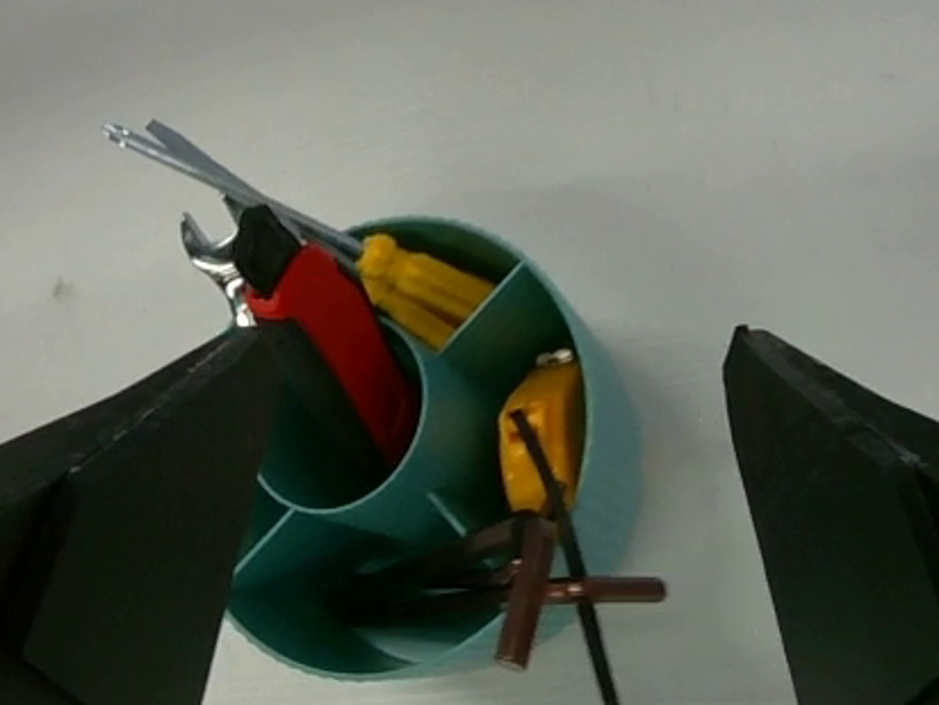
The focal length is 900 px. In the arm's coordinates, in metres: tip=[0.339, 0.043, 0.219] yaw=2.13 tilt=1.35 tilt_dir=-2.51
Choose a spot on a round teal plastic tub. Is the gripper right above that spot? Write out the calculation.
Round teal plastic tub: pixel (518, 318)
Going straight down, the gripper lands at: (699, 534)
Gap right in the image ~ -0.041 m
Gap up in the image ~ 0.060 m
Image right, in the arm's axes = (cos(yaw), sin(yaw)) = (cos(2.13), sin(2.13)) = (-0.531, 0.848)
Image up, in the arm's axes = (-sin(yaw), cos(yaw)) = (-0.848, -0.531)
Move = gap right * image right + gap up * image up = -0.041 * (-0.531, 0.848) + 0.060 * (-0.848, -0.531) = (-0.029, -0.067) m
New position = tip + move = (0.339, 0.043) + (-0.029, -0.067) = (0.310, -0.024) m
Length of the move = sqrt((-0.029)**2 + (-0.067)**2) = 0.073 m
Lined up (within 0.02 m)? 0.073 >= 0.02, so no
